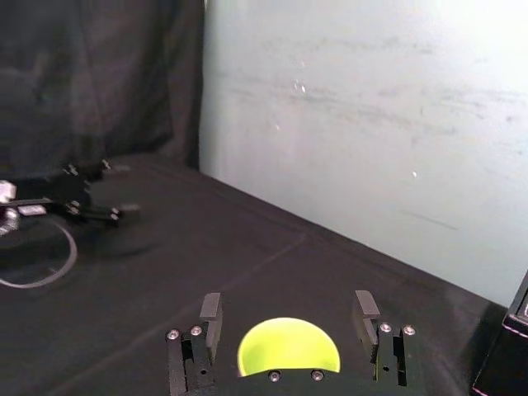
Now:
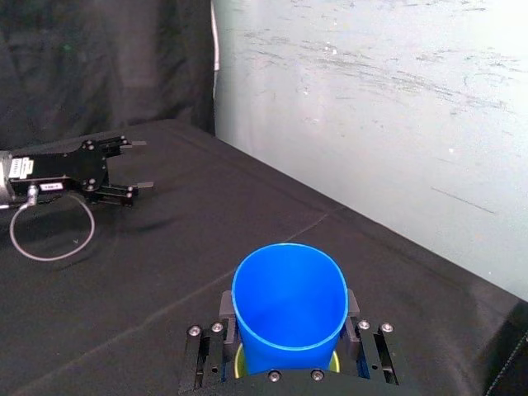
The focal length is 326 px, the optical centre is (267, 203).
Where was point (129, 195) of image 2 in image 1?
[115, 217]
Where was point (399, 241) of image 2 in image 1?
[376, 256]
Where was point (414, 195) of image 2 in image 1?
[385, 217]
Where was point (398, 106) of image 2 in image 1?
[365, 136]
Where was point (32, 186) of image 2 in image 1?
[11, 210]
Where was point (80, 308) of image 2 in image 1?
[61, 334]
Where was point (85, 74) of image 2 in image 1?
[62, 109]
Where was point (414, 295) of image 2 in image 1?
[395, 303]
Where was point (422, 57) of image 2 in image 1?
[383, 92]
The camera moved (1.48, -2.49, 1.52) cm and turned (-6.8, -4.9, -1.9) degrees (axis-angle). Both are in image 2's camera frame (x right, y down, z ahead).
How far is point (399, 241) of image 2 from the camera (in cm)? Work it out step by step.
Same point in image 1: (376, 256)
Lens distortion: small
Corrected for the turn = (376, 256) rotated by (6.8, 4.9, 1.9) degrees = (405, 222)
Parallax in y = 222 − 241 = -19 px
Pixels from centre = 222 − 203 = 19 px
Depth = (focal length × move down − pixels from centre × move ahead) / parallax = (326 × (-2.49) − 19 × 1.52) / (-19) = (-811.74 − 28.88) / (-19) = -840.62 / (-19) = 44.2 cm
